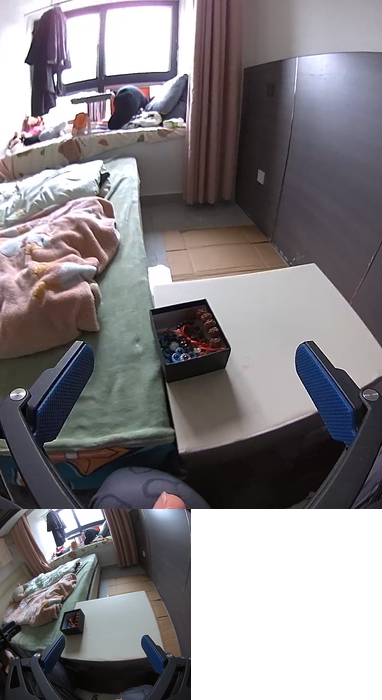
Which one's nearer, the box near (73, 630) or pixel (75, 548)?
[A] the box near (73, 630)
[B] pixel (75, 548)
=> A
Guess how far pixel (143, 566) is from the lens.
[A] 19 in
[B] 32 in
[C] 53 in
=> C
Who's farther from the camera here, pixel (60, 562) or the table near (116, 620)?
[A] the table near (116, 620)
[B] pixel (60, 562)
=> B
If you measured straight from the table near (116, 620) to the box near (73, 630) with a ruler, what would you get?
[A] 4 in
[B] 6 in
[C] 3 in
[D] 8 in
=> D
